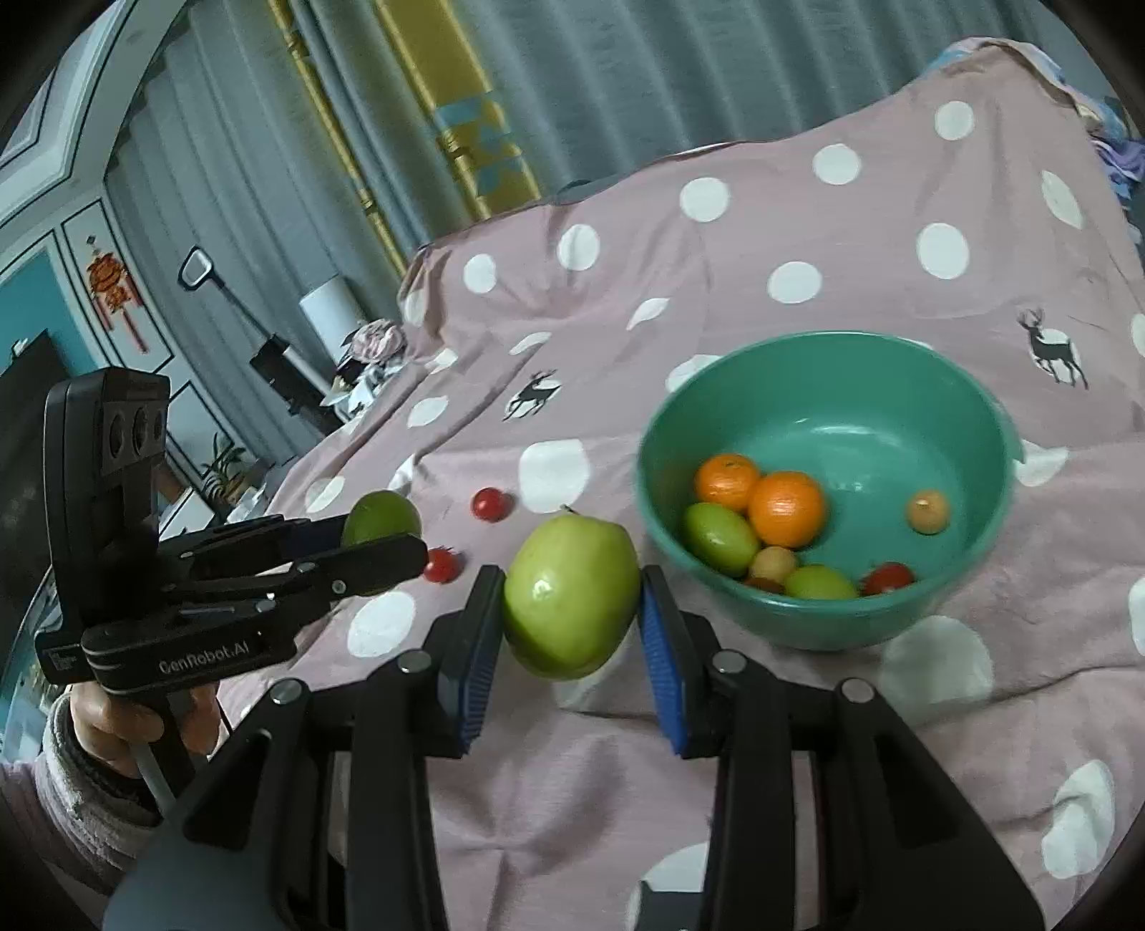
In a depth map from this camera where larger values mean farther, would the white lamp have a smaller value than the light green apple?
A) no B) yes
A)
A list sorted from nearest to farthest from the camera puts the light green apple before the white lamp. Is that order correct or wrong?
A) wrong B) correct
B)
If each half of the frame held a separate inventory, which half's inventory, left or right, would contain the white lamp?
A) left B) right
A)
Would a gripper moving from the light green apple to the white lamp need to go leftward in the frame?
A) no B) yes
B)
